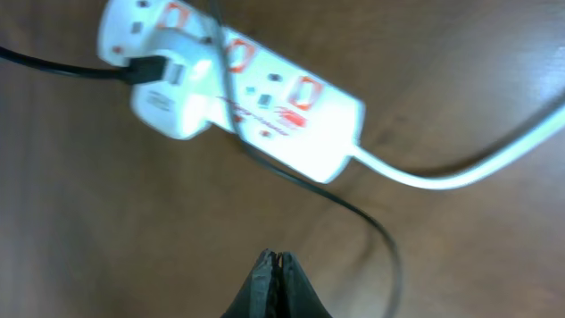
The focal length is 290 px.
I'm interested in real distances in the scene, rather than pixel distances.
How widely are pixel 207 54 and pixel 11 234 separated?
38.6 cm

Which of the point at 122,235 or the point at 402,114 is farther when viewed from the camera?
the point at 122,235

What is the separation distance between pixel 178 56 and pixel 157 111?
4.1cm

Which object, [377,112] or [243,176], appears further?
[243,176]

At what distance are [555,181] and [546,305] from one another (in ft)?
0.364

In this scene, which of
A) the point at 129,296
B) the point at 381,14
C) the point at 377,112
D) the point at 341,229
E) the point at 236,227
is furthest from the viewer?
the point at 129,296

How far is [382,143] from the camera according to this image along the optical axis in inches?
8.86

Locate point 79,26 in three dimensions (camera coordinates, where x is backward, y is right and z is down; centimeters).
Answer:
(-25.1, -17.9, -11.7)

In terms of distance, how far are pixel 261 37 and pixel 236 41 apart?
0.083ft

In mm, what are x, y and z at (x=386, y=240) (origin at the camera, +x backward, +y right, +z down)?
(-251, 91, 71)

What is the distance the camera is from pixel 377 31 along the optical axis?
0.201 m

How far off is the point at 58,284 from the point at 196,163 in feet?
0.959

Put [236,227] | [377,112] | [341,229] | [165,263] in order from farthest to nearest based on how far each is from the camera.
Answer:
[165,263]
[236,227]
[341,229]
[377,112]

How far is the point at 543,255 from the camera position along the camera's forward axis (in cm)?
22.7

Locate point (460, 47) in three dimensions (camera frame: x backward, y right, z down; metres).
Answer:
(-0.193, 0.119, -0.075)

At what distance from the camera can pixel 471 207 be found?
227 mm

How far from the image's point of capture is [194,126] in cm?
20.2

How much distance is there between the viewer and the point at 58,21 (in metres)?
0.254

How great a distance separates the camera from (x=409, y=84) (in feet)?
0.681

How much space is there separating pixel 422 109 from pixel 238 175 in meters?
0.160

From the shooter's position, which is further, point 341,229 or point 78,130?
point 78,130

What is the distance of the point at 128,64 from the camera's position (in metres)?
0.164

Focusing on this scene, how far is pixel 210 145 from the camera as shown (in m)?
0.260
